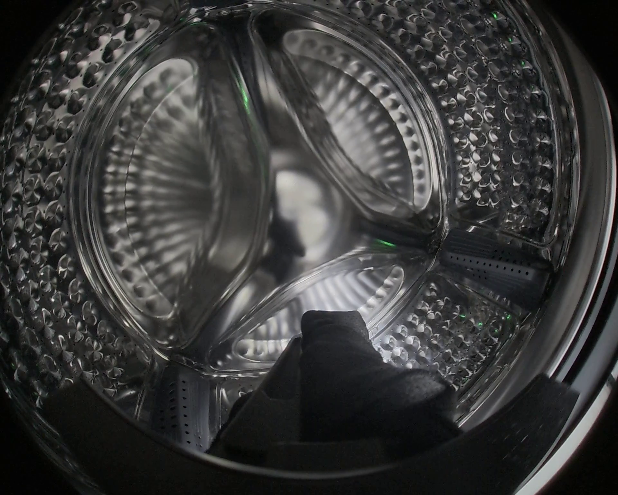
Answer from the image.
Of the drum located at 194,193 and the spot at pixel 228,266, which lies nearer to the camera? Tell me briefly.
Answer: It's the drum located at 194,193.
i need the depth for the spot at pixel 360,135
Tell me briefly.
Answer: Depth: 156 mm.
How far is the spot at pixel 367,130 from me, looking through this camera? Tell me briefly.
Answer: Looks like 160 mm.
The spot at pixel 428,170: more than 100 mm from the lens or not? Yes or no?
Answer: yes
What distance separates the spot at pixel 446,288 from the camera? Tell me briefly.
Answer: It's roughly 225 mm from the lens.
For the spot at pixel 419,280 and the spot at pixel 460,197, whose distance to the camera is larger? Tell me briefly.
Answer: That's the spot at pixel 419,280.
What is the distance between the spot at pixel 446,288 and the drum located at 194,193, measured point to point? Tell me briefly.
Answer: Estimated: 362 mm.
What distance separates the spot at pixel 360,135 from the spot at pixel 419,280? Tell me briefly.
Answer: About 258 mm apart.
